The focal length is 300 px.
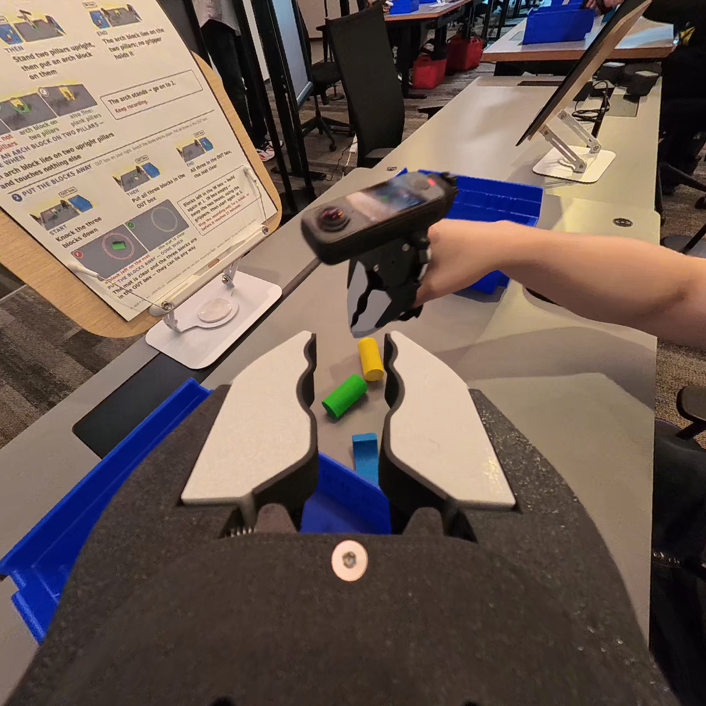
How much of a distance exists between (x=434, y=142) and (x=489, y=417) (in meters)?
1.264

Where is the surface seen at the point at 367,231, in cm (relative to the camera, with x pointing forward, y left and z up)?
(21.1, -1.0, 8.7)

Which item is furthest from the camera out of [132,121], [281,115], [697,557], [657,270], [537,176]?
[281,115]

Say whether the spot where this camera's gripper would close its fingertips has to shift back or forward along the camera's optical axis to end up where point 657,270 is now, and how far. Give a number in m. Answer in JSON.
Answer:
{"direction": "forward", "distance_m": 0.151}

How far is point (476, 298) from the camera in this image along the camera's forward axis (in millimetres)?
528

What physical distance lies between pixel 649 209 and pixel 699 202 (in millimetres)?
1893

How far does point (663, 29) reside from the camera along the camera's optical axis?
4.504 feet

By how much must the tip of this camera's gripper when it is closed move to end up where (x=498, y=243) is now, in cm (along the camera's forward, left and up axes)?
(13.0, -13.6, 9.4)

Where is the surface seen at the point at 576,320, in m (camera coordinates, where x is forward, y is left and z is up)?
(0.477, -0.359, 0.052)

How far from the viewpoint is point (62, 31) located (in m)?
0.295

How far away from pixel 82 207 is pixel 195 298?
277mm

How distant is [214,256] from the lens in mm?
421

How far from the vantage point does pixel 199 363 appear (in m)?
0.487

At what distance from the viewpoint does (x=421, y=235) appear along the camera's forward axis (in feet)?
0.802

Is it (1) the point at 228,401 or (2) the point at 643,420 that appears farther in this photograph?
(2) the point at 643,420

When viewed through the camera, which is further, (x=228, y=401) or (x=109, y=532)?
(x=228, y=401)

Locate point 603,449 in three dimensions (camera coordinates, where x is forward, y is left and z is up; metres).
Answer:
(0.356, -0.301, -0.116)

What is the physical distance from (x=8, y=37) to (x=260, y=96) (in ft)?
6.109

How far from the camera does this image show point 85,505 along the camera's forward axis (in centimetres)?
29.2

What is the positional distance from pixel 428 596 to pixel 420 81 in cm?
513.2

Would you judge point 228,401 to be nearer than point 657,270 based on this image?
Yes

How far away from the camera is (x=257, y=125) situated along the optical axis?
2.840 m

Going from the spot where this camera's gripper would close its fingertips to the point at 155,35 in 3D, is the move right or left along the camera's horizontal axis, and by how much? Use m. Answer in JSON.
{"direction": "left", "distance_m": 0.231}

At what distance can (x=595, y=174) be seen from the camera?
81.1cm

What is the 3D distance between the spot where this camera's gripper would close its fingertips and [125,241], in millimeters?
355

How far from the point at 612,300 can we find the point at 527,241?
122 mm

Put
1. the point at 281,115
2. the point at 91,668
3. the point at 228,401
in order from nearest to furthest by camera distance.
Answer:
1. the point at 91,668
2. the point at 228,401
3. the point at 281,115
